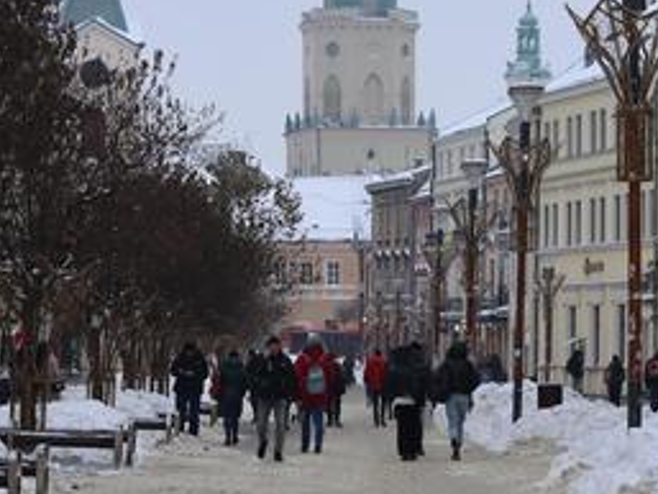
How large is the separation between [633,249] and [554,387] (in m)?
18.5

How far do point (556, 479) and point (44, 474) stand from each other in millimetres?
7468

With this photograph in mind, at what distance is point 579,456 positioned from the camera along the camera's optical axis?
3298cm

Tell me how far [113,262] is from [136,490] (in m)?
19.1

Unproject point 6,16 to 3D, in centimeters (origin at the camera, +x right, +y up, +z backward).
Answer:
(-257, 183, -2570)

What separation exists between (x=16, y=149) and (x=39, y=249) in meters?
13.2

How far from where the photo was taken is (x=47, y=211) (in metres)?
39.0

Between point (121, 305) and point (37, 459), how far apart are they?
34.8m

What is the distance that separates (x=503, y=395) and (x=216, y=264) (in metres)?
12.6

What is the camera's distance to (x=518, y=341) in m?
52.9

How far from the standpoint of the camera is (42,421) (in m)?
38.9

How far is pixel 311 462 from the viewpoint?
133 ft

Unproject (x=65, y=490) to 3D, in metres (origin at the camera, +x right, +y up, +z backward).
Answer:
(-2.33, -2.15, -28.67)

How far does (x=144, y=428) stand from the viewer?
151 feet

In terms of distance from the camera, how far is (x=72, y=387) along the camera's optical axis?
74849mm

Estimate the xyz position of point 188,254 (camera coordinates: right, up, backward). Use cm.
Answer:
(-275, -15, -6315)

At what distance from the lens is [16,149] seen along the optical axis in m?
27.2

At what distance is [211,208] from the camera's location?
72191mm
